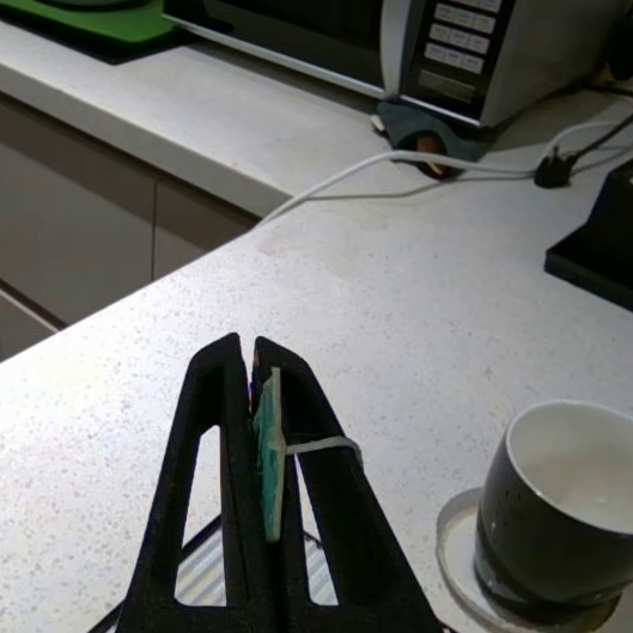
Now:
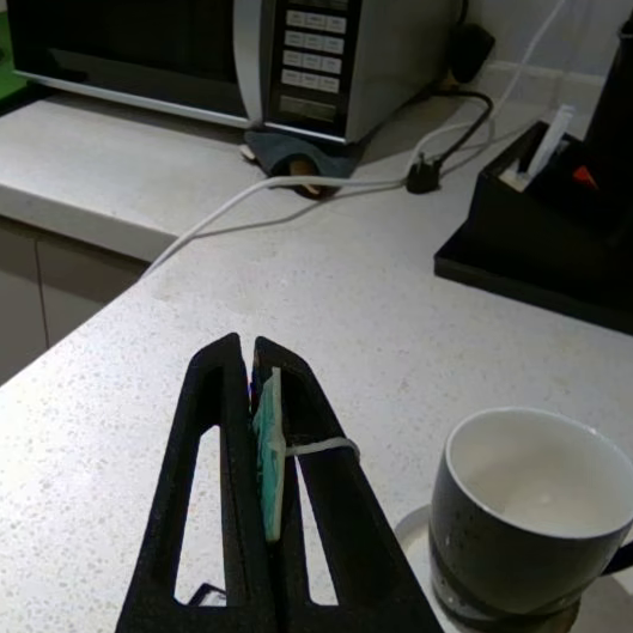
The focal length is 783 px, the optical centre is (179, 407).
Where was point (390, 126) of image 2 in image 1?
[531, 115]
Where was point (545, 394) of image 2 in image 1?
[632, 404]
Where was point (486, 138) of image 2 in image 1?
[632, 140]
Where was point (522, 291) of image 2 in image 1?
[632, 299]
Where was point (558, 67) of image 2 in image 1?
out of view
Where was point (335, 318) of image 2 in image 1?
[433, 297]
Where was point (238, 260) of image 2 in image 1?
[348, 227]
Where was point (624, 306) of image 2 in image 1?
out of view
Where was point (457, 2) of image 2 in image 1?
out of view
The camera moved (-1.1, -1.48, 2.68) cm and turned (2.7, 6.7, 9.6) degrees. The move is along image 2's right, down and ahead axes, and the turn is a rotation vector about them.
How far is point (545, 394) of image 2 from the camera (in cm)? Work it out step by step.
In image 1: (632, 404)
Lens distortion: small
Without the rotation = (632, 404) rotated by (-2.7, -6.7, -9.6) degrees = (514, 376)
Disparity in x = 514 - 545 = -31 px
Pixels from centre = 514 - 179 = 335 px
Depth = (focal length × move right - pixels from centre × move ahead) / disparity = (783 × (-1.1) - 335 × 2.68) / (-31) = (-861.3 - 897.8) / (-31) = -1759.1 / (-31) = 56.7 cm
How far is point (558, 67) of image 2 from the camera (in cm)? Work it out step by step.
In image 1: out of view, so can't triangulate
Depth by eye ≈ 102.5 cm
